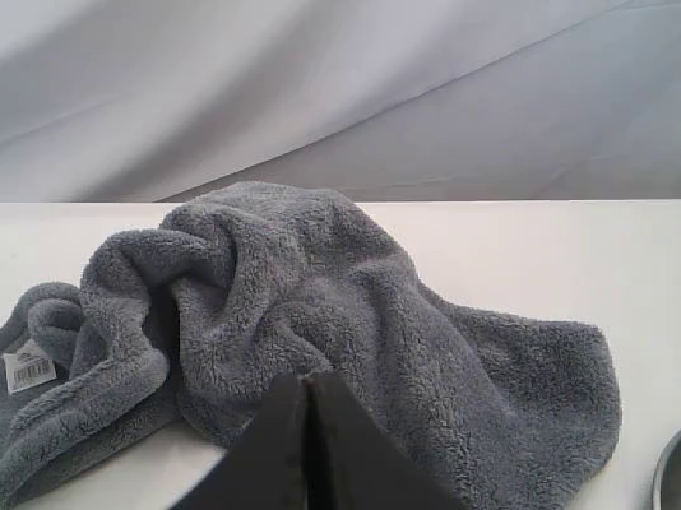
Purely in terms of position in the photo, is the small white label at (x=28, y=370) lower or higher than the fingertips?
higher
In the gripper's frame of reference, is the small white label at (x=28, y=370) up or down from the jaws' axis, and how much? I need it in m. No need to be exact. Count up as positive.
-0.14
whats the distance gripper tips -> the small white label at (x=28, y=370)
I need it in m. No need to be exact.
0.36
